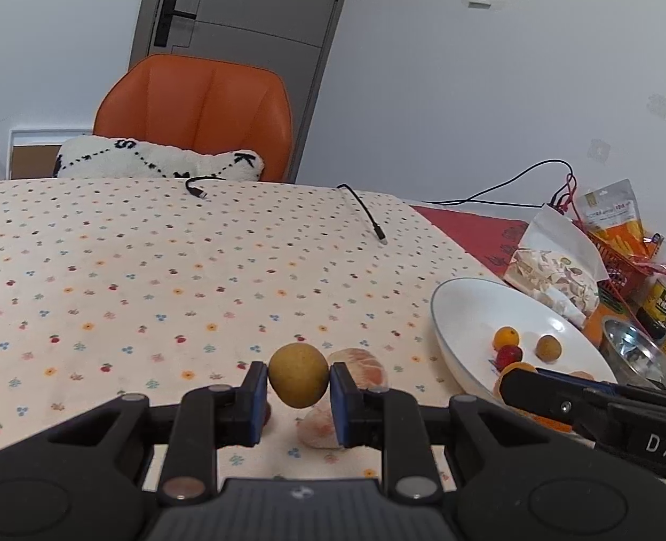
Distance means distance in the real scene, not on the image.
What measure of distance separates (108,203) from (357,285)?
0.292 m

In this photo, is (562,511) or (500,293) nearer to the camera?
(562,511)

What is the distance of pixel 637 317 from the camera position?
0.605 m

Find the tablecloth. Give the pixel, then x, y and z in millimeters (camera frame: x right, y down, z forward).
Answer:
[92,268], at (-199, -2, 287)

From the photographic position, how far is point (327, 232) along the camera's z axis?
1.556 ft

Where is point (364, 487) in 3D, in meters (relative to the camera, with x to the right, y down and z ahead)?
(0.006, 0.037, 0.060)

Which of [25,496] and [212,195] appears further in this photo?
[212,195]

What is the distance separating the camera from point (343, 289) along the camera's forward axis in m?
0.378

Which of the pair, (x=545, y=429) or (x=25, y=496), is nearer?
(x=25, y=496)

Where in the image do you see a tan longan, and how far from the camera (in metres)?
(298, 375), 0.145 metres

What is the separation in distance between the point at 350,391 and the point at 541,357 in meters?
0.316

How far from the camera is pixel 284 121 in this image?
0.858 metres

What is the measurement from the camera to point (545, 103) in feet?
2.903

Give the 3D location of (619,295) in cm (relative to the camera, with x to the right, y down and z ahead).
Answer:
(58.3, 4.6, 64.8)

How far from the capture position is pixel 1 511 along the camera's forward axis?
3.7 centimetres

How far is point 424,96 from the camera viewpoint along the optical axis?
1247 mm

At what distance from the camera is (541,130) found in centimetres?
90.6

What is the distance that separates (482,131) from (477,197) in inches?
7.83

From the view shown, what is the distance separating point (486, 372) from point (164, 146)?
0.789 m
